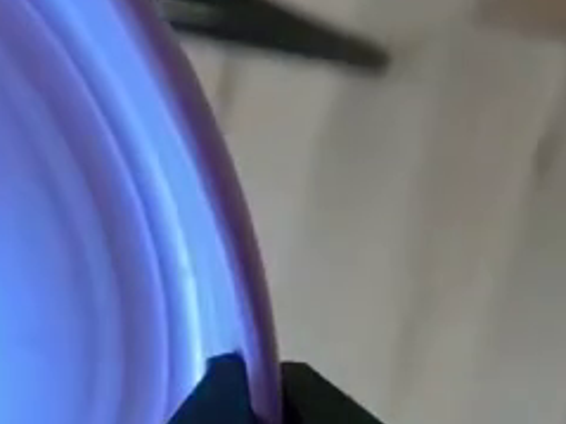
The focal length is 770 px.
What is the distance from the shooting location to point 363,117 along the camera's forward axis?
33.9cm

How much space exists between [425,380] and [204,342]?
0.227m

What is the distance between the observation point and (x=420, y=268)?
327 mm

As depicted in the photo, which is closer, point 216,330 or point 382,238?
point 216,330

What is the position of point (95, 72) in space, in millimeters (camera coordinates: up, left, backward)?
(20, 27, -108)

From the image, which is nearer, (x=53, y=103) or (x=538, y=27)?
(x=53, y=103)

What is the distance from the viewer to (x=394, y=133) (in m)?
0.334

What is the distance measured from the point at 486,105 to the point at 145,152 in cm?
23.6

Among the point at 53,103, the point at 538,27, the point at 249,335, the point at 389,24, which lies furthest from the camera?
the point at 389,24

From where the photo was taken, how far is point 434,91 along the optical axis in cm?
32.8

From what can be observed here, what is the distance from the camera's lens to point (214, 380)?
0.095m

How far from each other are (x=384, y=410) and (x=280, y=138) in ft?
0.424

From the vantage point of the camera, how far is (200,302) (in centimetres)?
11.3

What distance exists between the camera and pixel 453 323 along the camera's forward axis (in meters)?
0.321

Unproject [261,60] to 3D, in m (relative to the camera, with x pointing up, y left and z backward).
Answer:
(0.069, 0.011, -0.359)

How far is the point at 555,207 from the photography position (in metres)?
0.308

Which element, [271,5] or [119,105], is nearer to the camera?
[119,105]

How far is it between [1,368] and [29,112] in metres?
0.054

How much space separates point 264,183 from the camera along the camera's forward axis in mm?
358

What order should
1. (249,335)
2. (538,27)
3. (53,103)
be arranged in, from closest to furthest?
(249,335) → (53,103) → (538,27)

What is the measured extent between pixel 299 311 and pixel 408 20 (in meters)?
0.133

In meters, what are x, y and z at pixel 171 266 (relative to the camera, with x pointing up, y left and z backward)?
(-0.008, 0.017, -0.116)

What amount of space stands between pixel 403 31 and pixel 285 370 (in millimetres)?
256
